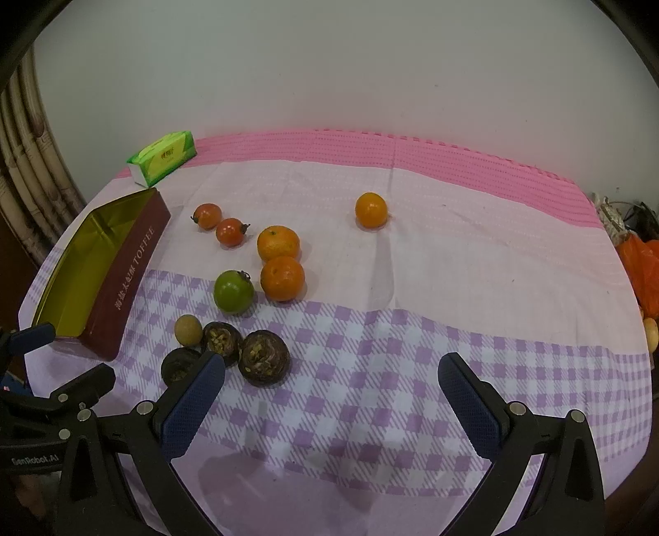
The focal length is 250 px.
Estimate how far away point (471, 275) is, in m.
0.229
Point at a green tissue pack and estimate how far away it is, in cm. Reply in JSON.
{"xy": [159, 158], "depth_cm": 36.6}
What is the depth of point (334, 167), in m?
0.359
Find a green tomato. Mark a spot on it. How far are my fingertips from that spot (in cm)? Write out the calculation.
Where the fingertips would meet: pixel (332, 349), depth ≈ 12.9 cm
Green tomato: pixel (234, 289), depth ≈ 19.3 cm
Ahead = object depth - fingertip depth = 19.3 - 12.9 = 6.4 cm
Right of the fingertips ≈ -7.8 cm
Down from the fingertips ≈ -2.9 cm
Total distance = sqrt(ahead^2 + right^2 + down^2) = sqrt(6.4^2 + (-7.8)^2 + (-2.9)^2) = 10.5 cm
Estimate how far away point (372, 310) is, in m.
0.211
